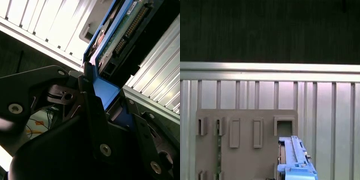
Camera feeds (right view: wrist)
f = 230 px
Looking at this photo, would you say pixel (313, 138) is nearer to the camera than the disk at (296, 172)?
no
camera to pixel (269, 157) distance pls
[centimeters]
45.0 centimeters
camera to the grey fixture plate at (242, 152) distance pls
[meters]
0.451 meters
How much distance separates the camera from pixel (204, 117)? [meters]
0.446 meters
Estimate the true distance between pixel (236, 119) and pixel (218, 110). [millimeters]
42 millimeters
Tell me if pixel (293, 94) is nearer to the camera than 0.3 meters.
no
